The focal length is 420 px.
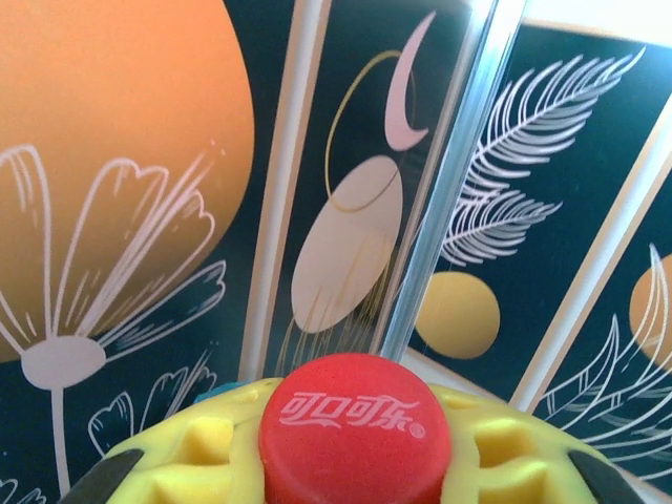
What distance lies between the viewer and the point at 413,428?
73 mm

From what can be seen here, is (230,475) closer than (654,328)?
Yes

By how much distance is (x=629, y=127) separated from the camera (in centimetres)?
57.0

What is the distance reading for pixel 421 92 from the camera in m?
0.531

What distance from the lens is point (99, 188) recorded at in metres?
0.243

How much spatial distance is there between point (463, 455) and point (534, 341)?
0.737 metres

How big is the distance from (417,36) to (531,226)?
369 mm

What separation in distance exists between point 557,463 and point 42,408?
0.317m

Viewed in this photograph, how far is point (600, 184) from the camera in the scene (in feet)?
1.987

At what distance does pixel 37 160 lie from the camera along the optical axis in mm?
210

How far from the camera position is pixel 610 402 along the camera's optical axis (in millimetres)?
670

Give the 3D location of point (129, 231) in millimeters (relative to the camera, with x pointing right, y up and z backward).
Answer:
(-134, 15, -272)

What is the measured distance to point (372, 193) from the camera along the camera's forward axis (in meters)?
0.538

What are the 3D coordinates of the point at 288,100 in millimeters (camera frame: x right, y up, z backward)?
(-38, 127, -340)

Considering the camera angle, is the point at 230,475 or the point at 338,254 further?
the point at 338,254

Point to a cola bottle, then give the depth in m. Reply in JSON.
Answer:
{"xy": [355, 425], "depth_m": 0.073}

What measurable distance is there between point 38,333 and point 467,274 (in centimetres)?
66.2

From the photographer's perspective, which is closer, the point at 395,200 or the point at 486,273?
the point at 395,200
